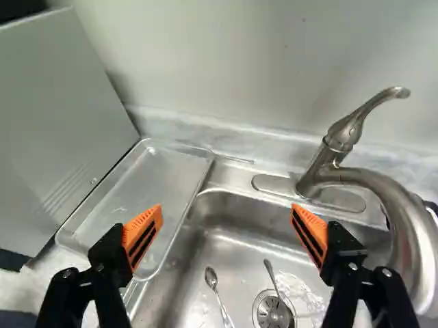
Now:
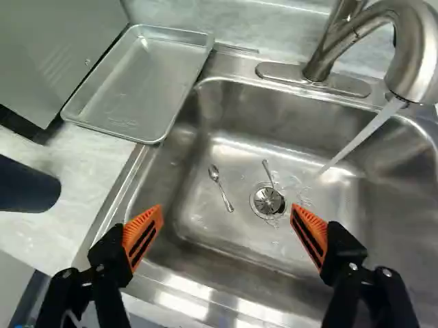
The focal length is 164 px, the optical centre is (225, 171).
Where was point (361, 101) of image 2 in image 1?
[355, 217]
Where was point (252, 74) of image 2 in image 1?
[249, 186]
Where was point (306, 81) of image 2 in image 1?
[299, 196]
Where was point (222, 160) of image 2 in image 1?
[221, 260]
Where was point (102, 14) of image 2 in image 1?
[115, 138]
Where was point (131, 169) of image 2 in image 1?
hidden
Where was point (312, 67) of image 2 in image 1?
[305, 188]
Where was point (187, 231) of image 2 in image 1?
out of view
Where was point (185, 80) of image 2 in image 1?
[185, 193]
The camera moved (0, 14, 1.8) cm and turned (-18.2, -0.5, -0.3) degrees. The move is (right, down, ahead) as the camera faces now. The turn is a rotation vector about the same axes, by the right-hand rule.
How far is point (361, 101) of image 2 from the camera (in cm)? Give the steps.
Match in image 1: (355, 217)
Lens distortion: small
Without the rotation = (355, 217) rotated by (18.2, 0.5, 0.3) degrees = (352, 165)
Shift in y = 165 - 101 = 64 px
Pixels from centre = 165 - 171 = -6 px
Depth = (focal length * move down - pixels from centre * move ahead) / shift = (164 * 14 - (-6) * 1.8) / 64 = (2296 - (-10.8)) / 64 = 2306.8 / 64 = 36.0 cm
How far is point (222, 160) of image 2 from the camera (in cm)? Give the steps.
Match in image 1: (221, 260)
Lens distortion: small
Without the rotation = (221, 260) rotated by (18.2, 0.5, 0.3) degrees = (223, 201)
Shift in y = 201 - 160 = 41 px
Pixels from centre = 201 - 171 = 30 px
Depth = (focal length * move down - pixels from centre * move ahead) / shift = (164 * 14 - 30 * 1.8) / 41 = (2296 - 54) / 41 = 2242 / 41 = 54.7 cm
